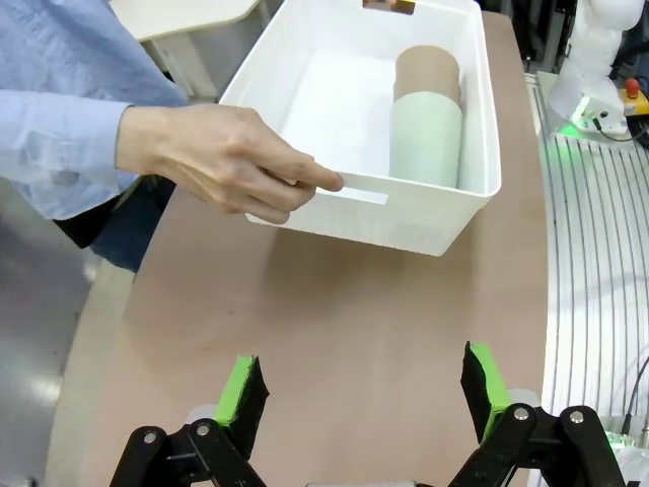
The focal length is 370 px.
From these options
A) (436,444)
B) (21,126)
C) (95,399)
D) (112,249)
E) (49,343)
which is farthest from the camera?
(49,343)

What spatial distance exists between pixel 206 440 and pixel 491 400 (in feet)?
0.27

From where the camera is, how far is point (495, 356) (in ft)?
1.32

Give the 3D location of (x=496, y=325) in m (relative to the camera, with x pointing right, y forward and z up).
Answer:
(0.214, 0.420, -0.094)

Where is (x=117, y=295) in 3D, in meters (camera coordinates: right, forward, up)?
(-1.047, 1.643, -0.231)

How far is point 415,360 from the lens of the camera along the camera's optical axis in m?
0.42

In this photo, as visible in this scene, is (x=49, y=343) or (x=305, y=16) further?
(x=49, y=343)

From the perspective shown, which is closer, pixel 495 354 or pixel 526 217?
pixel 495 354

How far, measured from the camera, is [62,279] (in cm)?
176.5

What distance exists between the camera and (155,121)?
265 mm

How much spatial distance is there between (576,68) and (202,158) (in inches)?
31.46

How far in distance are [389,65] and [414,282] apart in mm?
326

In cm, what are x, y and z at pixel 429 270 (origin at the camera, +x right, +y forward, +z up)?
(13.6, 46.8, -2.7)

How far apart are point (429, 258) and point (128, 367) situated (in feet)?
1.51

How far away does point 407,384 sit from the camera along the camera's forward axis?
0.41 metres

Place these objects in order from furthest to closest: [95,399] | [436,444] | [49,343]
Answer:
[49,343] > [95,399] > [436,444]

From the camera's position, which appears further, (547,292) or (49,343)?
(49,343)

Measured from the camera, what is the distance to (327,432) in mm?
398

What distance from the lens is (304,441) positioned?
1.303 ft

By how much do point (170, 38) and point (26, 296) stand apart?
5.892ft

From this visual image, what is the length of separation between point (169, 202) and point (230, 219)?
0.453 feet

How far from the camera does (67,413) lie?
4.577 ft

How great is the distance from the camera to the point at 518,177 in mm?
507
